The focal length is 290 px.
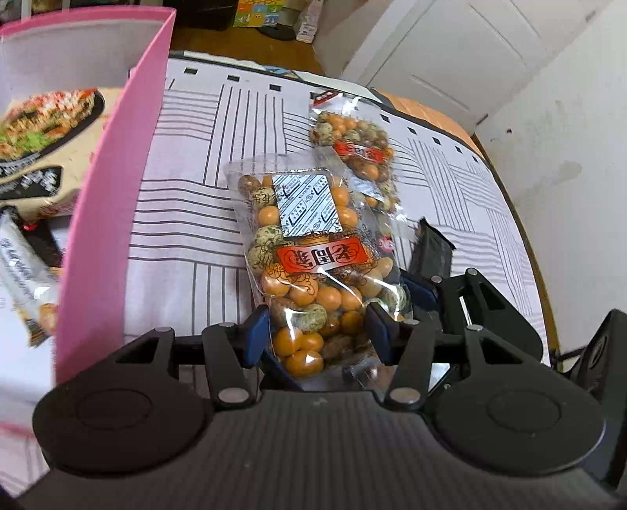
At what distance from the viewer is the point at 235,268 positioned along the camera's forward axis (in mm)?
208

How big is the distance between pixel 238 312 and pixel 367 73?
1.302m

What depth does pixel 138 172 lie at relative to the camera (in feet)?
0.609

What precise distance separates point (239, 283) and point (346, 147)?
175mm

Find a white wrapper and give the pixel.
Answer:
[24, 275]

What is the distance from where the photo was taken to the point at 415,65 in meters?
1.130

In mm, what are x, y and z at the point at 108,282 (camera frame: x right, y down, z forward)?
(-105, 20, 119)

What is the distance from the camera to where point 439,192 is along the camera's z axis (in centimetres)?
36.7

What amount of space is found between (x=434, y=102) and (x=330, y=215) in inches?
59.90

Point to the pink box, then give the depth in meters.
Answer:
[114,204], 0.126 meters

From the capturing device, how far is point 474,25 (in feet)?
2.949

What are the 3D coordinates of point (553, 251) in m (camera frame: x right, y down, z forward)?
(1.251, 0.045, 1.169)

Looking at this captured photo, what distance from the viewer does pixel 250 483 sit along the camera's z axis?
36 mm

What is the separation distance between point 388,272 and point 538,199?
5.287ft

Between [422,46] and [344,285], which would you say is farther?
[422,46]

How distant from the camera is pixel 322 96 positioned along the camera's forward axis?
0.338 metres

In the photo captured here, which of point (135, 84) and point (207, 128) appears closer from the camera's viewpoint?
point (135, 84)

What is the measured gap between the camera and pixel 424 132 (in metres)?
0.440

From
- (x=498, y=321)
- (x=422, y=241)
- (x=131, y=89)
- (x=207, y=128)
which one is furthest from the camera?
(x=422, y=241)

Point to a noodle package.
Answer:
(43, 133)
